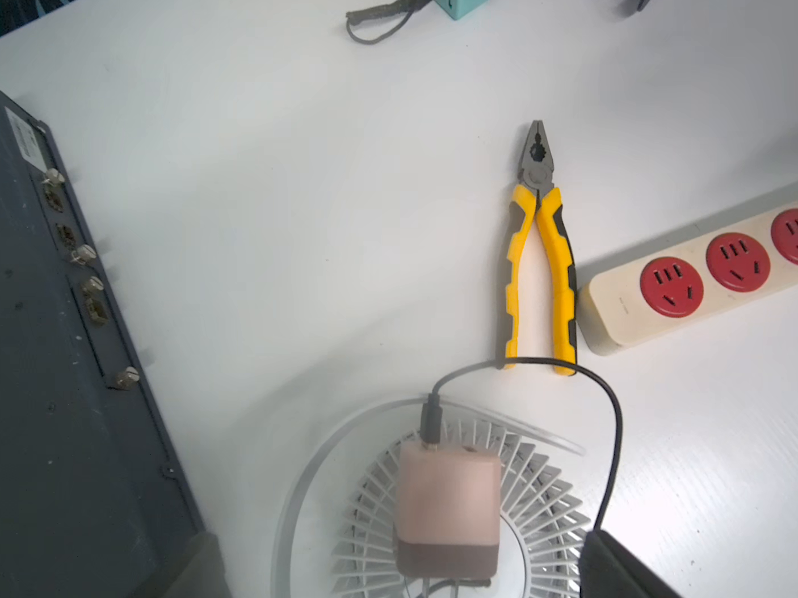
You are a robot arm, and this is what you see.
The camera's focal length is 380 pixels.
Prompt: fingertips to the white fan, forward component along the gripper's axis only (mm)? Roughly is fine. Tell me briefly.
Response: 60 mm forward.

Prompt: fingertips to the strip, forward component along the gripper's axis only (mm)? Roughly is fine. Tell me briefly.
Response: 168 mm forward.

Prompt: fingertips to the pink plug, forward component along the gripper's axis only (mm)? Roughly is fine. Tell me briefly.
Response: 44 mm forward.

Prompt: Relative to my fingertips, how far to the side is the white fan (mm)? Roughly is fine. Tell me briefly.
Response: Something like 66 mm to the right.

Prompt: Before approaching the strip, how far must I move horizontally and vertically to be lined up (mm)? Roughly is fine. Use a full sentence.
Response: The move is 223 mm to the right and 19 mm up.

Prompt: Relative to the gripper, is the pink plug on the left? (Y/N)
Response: N

